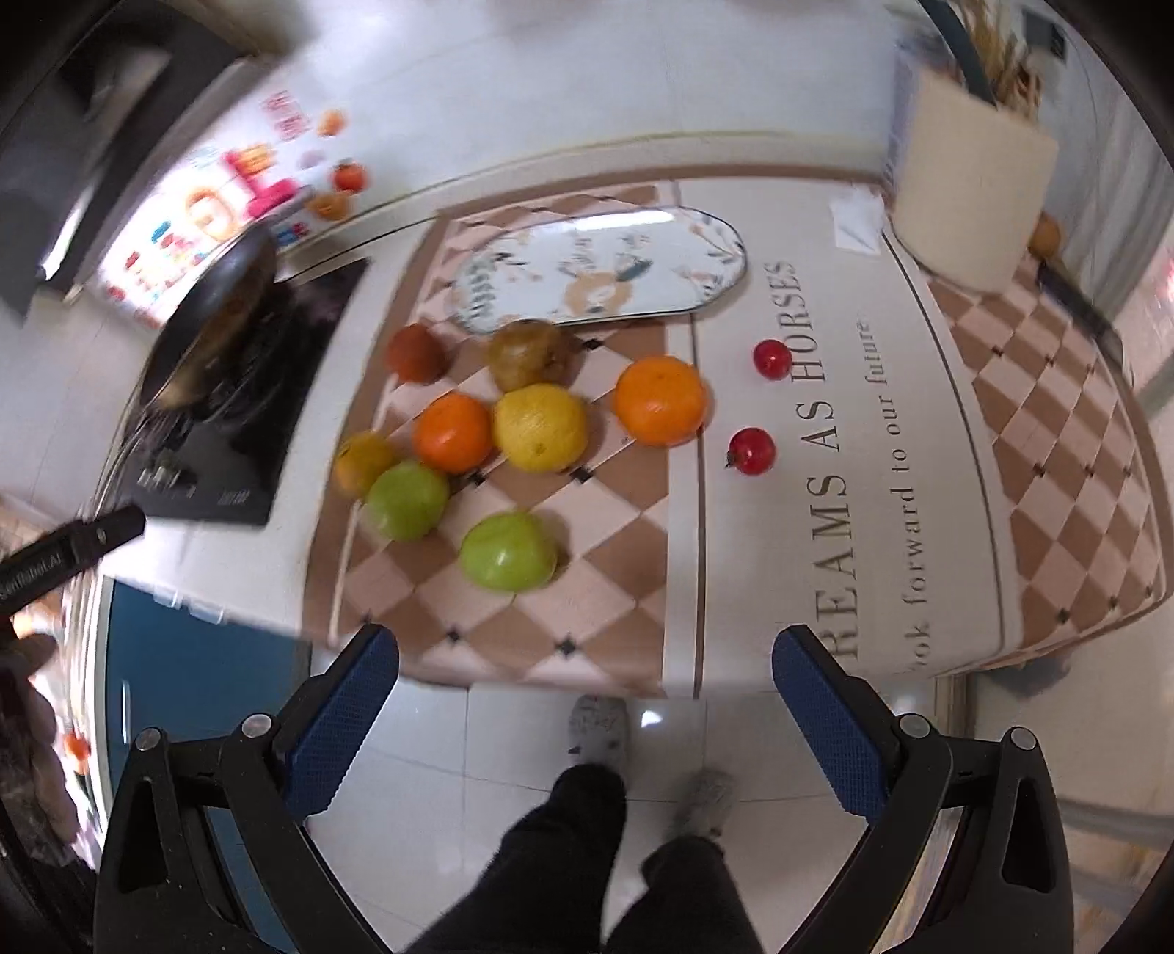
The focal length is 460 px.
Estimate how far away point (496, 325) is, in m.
0.386
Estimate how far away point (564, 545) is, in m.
0.308
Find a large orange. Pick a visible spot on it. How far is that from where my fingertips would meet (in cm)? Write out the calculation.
Where the fingertips would meet: pixel (588, 623), depth ~ 12.9 cm
Large orange: pixel (658, 398), depth ~ 28.6 cm
Ahead = object depth - fingertip depth = 28.6 - 12.9 = 15.7 cm
Right of the fingertips ~ 4.7 cm
Down from the fingertips ~ -10.1 cm
Distance = sqrt(ahead**2 + right**2 + down**2) = sqrt(15.7**2 + 4.7**2 + (-10.1)**2) = 19.3 cm
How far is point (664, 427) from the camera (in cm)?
29.1
